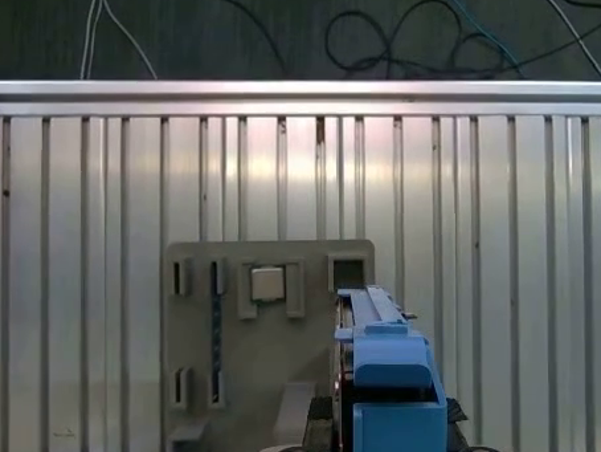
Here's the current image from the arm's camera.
measured depth of the spot at pixel x=465, y=90: 53.3 cm
the spot at pixel x=371, y=268 depth estimate: 52.3 cm
lens-to-spot at pixel x=260, y=15 distance: 139.2 cm
farther one between the spot at pixel x=90, y=53 and the spot at pixel x=21, y=310: the spot at pixel x=90, y=53
spatial distance the spot at pixel x=201, y=362 to the spot at pixel x=90, y=53: 115.8 cm
Distance (the spot at pixel x=371, y=268, the spot at pixel x=260, y=15): 107.0 cm
distance from camera to the spot at pixel x=575, y=226: 52.7 cm
the spot at pixel x=21, y=310 / the spot at pixel x=575, y=226 distance: 57.5 cm
